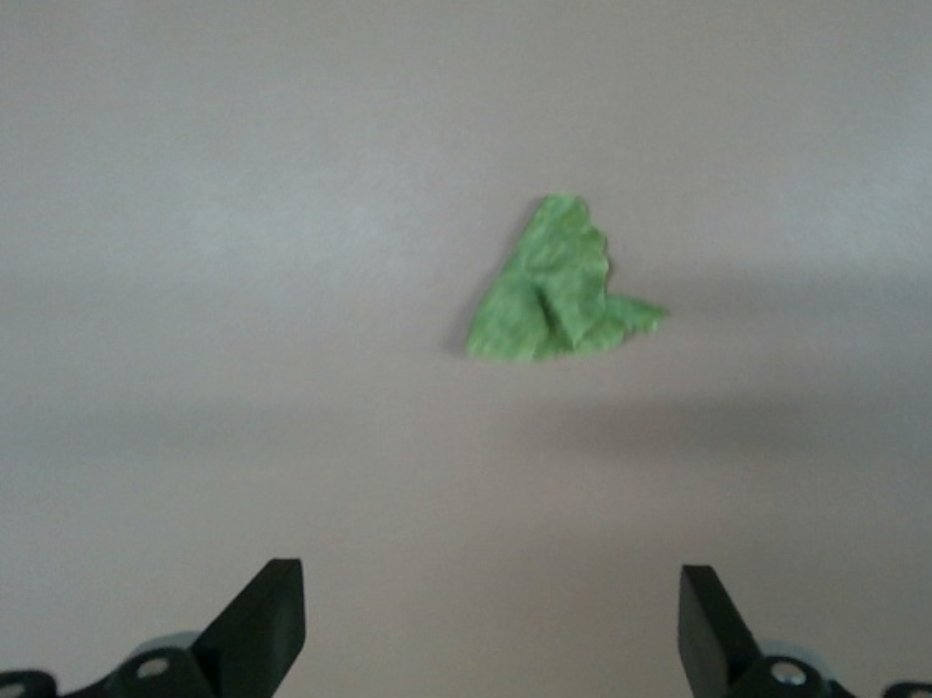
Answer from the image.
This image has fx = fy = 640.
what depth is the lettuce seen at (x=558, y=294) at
16.5 inches

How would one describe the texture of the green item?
It appears wrinkled and folded, with mottled lighter and darker green patches.

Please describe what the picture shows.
The picture shows a crumpled green piece resembling a leaf or lettuce on a plain greyish surface, with two dark gripper fingers visible at the bottom edge.

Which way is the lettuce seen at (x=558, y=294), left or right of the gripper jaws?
Right

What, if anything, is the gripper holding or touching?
Nothing; the gripper is empty.

